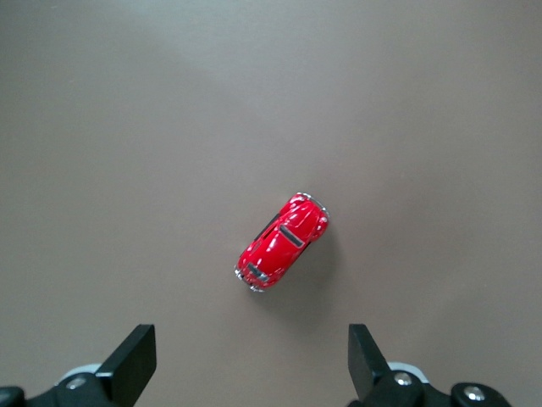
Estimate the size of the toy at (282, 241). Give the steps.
True size ~ 9.8 cm
Opposite edges: (245, 282), (318, 203)
Apparent size = sqrt((318 - 245)**2 + (282 - 203)**2) = 108 px
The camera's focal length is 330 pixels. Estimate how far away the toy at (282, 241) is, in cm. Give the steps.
Distance from the camera = focal length * true size / apparent size = 330 * 9.8 / 108 = 29.9 cm
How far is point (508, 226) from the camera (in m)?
0.334
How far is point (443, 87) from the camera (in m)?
0.324
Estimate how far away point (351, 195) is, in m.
0.340
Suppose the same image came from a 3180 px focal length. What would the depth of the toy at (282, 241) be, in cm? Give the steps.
Distance from the camera = focal length * true size / apparent size = 3180 * 9.8 / 108 = 288.6 cm
